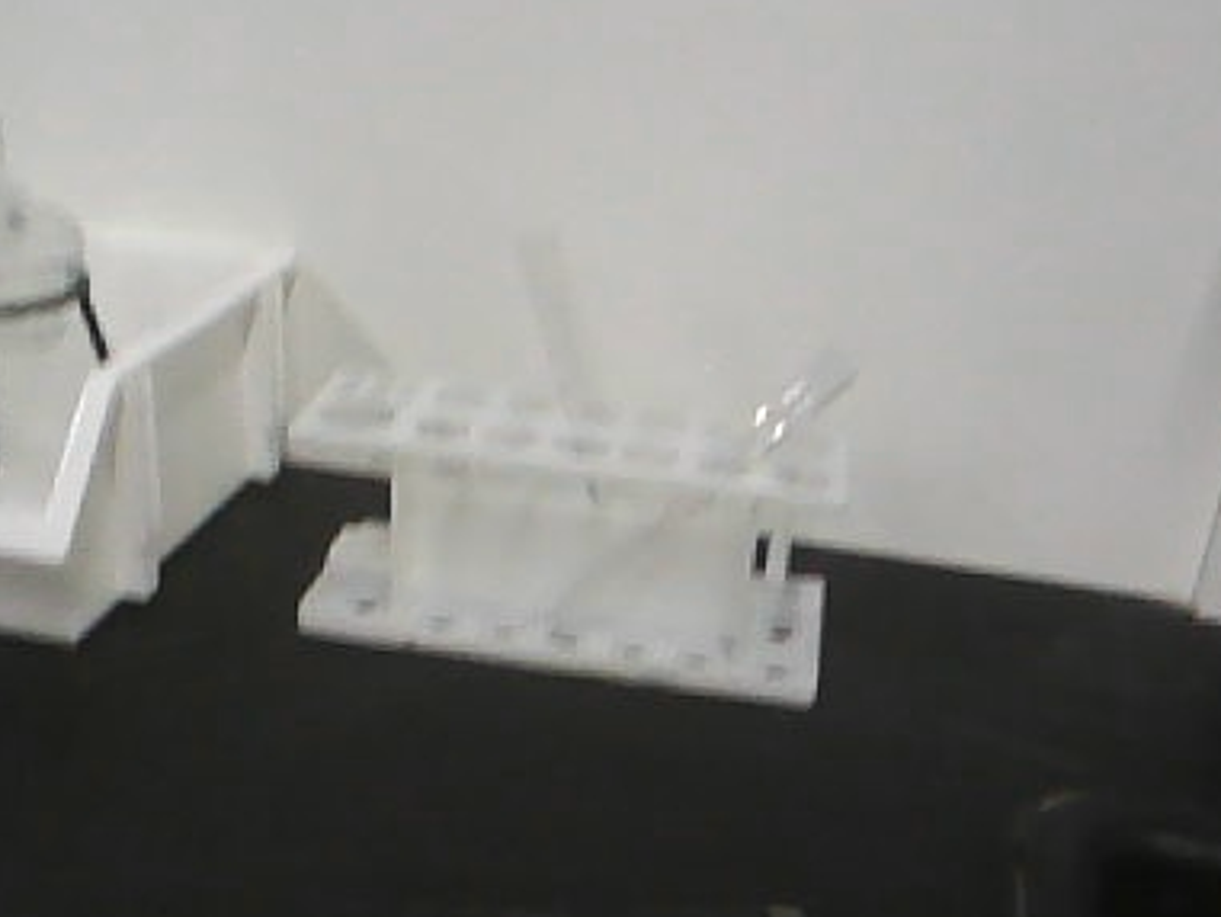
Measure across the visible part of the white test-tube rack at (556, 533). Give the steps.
True span ~ 10.2 cm
Opposite edges: (537, 665), (573, 418)
Apparent span = sqrt((573 - 537)**2 + (665 - 418)**2) = 250 px
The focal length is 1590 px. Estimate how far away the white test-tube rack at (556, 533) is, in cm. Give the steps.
Distance = focal length * true span / apparent span = 1590 * 10.2 / 250 = 64.9 cm
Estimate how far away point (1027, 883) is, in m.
0.552
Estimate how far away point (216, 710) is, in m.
0.607
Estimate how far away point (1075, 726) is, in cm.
64.0
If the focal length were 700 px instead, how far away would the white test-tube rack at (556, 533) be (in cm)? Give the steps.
Distance = focal length * true span / apparent span = 700 * 10.2 / 250 = 28.6 cm
